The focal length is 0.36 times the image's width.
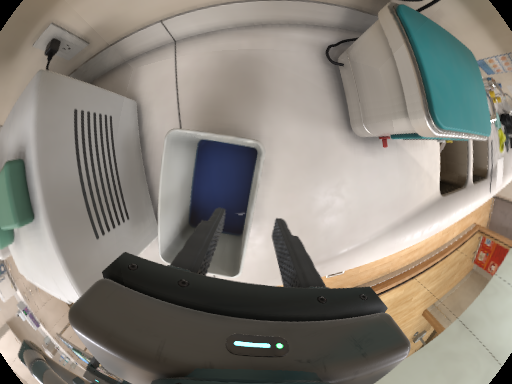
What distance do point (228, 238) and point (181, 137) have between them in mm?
211

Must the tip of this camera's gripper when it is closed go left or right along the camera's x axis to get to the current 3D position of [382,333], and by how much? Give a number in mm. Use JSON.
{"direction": "right", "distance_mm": 57}

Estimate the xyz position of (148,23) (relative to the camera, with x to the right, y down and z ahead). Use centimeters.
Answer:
(-21.7, -34.1, 20.7)

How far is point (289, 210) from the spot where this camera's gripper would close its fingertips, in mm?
198

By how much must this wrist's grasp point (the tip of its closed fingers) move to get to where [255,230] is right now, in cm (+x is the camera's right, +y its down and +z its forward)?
(0.7, 4.9, 18.9)

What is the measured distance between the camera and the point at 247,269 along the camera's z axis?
1.364 feet

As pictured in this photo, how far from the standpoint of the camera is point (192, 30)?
0.273m

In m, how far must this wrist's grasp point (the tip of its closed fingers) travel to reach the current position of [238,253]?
0.118

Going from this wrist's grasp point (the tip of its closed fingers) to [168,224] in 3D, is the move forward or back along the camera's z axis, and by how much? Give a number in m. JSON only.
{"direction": "forward", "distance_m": 0.045}

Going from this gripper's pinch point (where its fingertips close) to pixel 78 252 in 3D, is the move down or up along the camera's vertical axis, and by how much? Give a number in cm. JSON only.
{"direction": "down", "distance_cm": 4.2}

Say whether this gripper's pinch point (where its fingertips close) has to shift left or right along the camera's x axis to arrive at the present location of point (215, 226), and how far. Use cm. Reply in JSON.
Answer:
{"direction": "left", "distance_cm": 2.6}

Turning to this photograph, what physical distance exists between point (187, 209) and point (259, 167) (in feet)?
0.665

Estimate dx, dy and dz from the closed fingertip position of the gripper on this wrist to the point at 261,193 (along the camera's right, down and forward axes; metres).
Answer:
(0.019, -0.032, 0.172)

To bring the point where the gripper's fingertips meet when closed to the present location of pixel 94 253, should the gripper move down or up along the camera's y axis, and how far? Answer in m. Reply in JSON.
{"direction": "down", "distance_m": 0.051}

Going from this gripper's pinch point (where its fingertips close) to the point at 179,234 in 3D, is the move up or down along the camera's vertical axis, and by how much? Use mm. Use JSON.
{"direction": "down", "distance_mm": 42}

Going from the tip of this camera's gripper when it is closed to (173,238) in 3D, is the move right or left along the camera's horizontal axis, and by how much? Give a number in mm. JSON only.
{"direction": "left", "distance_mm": 131}

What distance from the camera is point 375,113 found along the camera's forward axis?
0.249 m

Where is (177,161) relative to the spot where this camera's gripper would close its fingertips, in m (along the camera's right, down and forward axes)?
(-0.107, -0.080, 0.042)

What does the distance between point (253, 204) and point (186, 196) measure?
0.165 metres

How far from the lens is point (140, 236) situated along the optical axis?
0.981 feet
